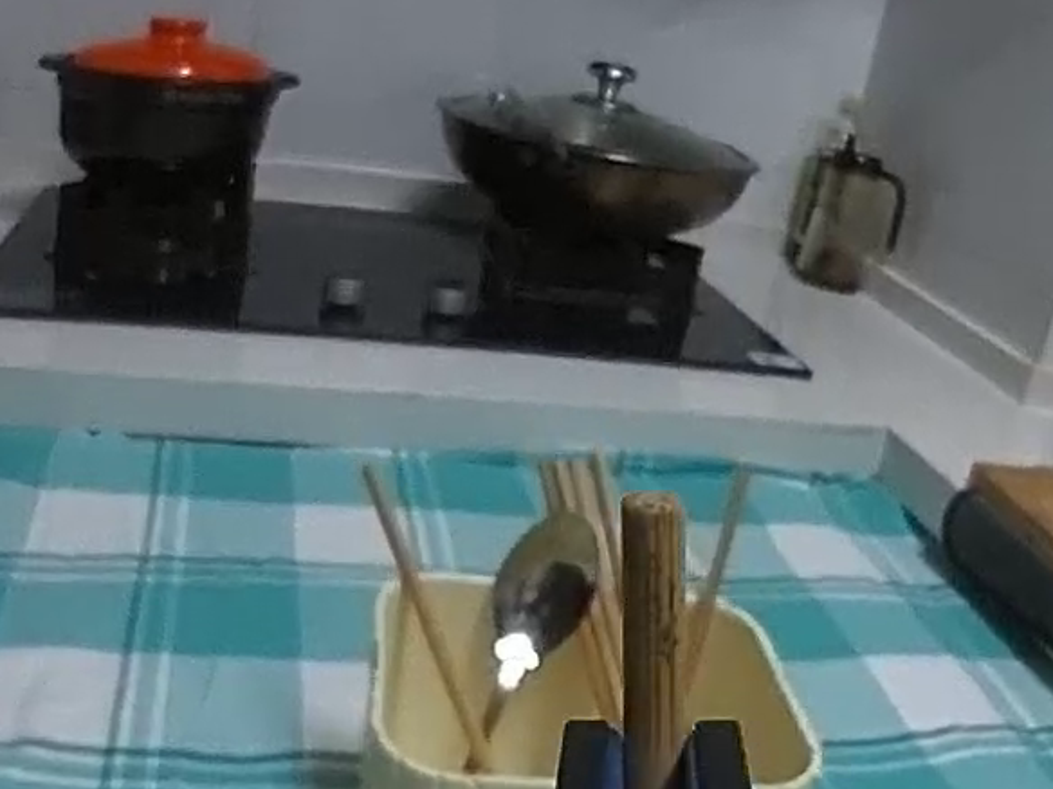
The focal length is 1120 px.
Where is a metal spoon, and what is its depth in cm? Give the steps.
Location: (543, 584)
Endpoints: (490, 684), (583, 517)
Size in the image = sqrt((583 - 490)**2 + (684 - 517)**2) = 191 px
True size ~ 7.9 cm
Distance from the camera = focal length * true size / size in the image = 1120 * 7.9 / 191 = 46.3 cm
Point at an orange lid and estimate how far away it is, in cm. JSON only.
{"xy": [173, 47], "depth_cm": 87.5}
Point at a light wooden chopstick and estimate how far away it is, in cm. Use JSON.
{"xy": [473, 746], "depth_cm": 43.7}
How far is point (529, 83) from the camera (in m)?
1.280
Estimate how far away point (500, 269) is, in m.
1.081
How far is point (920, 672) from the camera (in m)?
0.690
